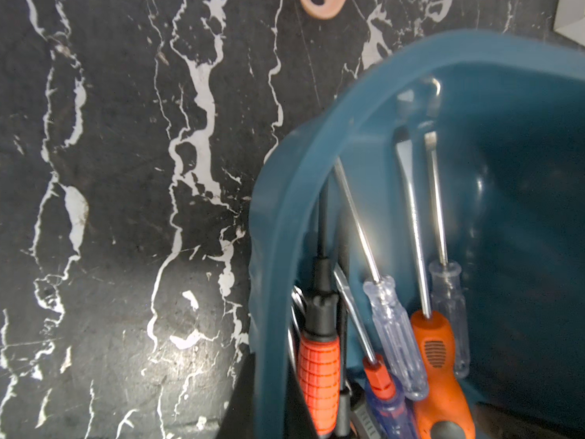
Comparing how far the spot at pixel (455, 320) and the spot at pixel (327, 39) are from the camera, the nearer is the spot at pixel (327, 39).
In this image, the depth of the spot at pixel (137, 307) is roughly 12.4 centimetres.
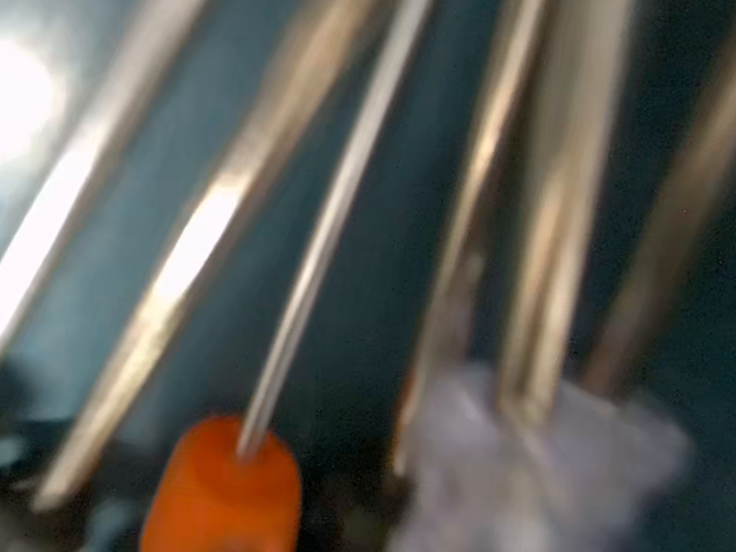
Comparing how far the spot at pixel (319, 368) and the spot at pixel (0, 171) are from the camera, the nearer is the spot at pixel (0, 171).
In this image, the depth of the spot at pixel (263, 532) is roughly 8.7 centimetres.
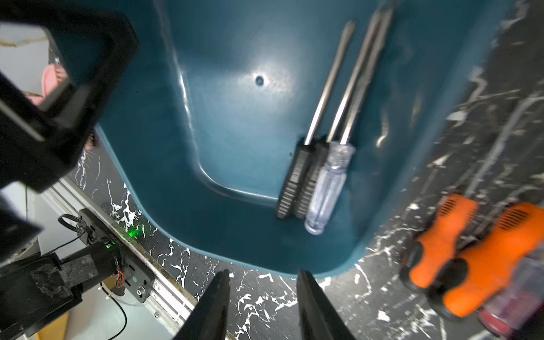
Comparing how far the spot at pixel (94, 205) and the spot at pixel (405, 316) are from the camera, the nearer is the spot at pixel (405, 316).
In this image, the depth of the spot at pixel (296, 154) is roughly 16.1 centimetres.
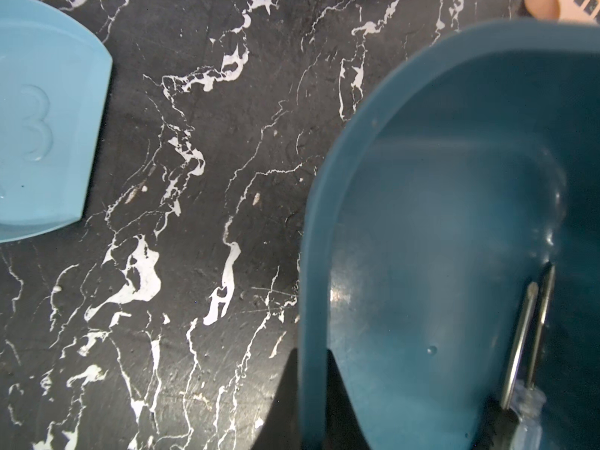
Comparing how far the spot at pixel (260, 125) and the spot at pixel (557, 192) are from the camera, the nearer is the spot at pixel (557, 192).
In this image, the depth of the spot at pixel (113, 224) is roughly 17.4 centimetres.
